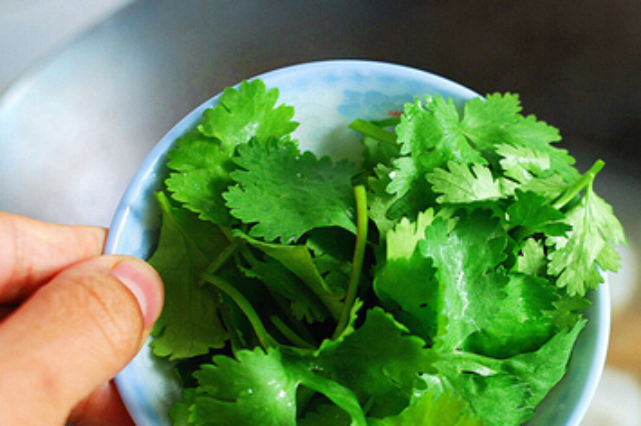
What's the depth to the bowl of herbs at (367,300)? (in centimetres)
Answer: ~22.4 cm
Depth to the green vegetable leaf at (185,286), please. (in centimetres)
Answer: ~23.0 cm
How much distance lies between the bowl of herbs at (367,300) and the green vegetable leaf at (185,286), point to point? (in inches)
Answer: ~1.6 in
